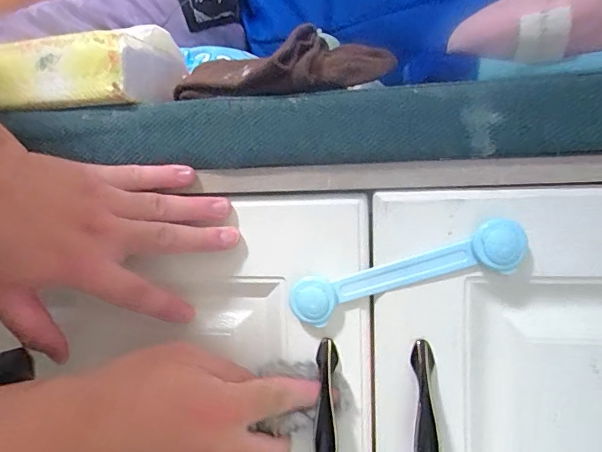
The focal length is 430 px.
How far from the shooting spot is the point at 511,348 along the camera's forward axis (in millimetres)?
290

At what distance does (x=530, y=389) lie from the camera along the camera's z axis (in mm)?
289

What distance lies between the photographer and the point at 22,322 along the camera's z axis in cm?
27.9

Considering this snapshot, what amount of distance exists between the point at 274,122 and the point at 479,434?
0.858 feet

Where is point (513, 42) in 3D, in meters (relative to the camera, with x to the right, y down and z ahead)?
(0.144, -0.124, 0.288)

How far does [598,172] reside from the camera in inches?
10.73

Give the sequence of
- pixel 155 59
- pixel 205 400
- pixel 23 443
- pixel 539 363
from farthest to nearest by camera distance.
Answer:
pixel 155 59 > pixel 539 363 > pixel 205 400 > pixel 23 443

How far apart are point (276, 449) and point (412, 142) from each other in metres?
0.221

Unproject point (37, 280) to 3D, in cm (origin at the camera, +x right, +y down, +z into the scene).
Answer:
(-16.7, 3.4, 27.0)

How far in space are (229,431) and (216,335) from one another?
0.075 metres

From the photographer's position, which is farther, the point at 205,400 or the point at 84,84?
the point at 84,84

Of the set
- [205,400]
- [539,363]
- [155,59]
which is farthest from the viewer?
[155,59]

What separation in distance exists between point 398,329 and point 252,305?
0.355ft

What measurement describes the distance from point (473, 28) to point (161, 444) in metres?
0.345

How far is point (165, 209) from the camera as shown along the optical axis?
0.986 feet

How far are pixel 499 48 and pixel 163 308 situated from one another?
0.299m

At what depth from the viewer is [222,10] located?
475 mm

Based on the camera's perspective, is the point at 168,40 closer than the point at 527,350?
No

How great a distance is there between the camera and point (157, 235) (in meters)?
0.293

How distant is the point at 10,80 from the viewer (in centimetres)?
32.4

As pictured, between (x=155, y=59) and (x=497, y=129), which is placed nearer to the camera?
(x=497, y=129)

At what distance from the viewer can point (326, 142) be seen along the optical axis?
29.1cm

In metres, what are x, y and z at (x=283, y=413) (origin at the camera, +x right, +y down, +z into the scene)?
(-0.012, 0.126, 0.286)
